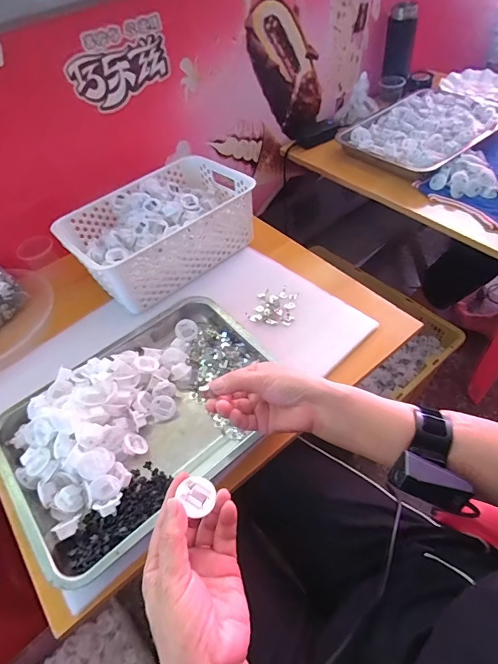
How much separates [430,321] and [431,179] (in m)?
0.320

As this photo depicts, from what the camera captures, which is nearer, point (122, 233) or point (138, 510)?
point (138, 510)

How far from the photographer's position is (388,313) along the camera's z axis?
2.065 feet

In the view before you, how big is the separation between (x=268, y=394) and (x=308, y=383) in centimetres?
4.4

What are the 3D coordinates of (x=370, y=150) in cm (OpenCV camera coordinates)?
(26.6, -39.3, 85.3)

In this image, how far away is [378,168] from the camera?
32.90 inches

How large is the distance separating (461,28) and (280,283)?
105.5 cm

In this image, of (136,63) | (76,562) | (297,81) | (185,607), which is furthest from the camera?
(297,81)

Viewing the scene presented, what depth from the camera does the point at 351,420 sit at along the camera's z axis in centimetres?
39.5

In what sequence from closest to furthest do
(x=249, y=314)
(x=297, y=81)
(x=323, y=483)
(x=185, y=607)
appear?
(x=185, y=607), (x=323, y=483), (x=249, y=314), (x=297, y=81)

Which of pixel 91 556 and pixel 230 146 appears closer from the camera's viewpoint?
pixel 91 556

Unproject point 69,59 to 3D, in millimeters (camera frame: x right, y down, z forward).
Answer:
(-291, -441, 665)

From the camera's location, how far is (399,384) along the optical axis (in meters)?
0.889

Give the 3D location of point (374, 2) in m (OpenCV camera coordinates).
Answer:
(0.284, -0.738, 0.896)

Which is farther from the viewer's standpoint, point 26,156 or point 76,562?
point 26,156

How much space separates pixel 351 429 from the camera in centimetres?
39.7

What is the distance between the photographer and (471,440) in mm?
377

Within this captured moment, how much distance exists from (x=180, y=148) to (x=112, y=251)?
0.328 m

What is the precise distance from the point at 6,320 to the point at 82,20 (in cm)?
51.5

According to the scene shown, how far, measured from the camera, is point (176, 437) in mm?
533

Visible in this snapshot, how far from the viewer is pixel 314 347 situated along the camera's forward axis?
606 mm

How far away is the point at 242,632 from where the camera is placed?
0.286m

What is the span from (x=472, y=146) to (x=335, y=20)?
0.418 metres
